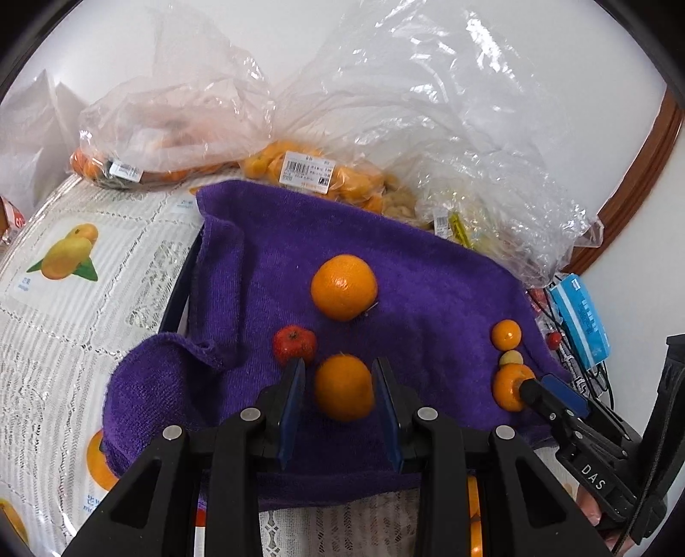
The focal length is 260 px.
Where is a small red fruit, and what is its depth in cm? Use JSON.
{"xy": [293, 341], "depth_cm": 13.6}
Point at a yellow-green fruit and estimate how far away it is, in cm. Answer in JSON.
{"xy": [512, 356], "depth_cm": 20.0}
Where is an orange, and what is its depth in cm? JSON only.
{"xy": [343, 389], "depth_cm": 11.4}
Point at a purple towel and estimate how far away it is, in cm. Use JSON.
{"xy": [267, 238], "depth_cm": 20.1}
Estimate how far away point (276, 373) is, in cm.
14.0
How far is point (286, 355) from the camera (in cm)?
13.2
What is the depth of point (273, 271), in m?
0.19
